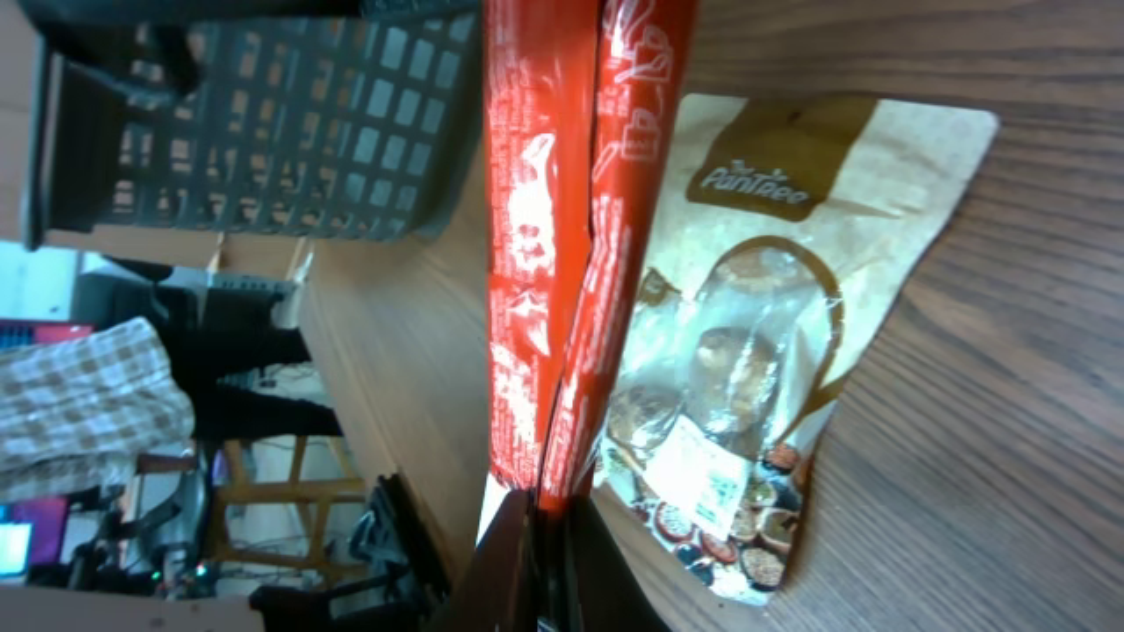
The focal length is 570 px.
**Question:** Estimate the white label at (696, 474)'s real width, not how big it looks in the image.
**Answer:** I'd put it at 1.8in.

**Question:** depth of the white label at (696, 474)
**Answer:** 10.3in from the camera.

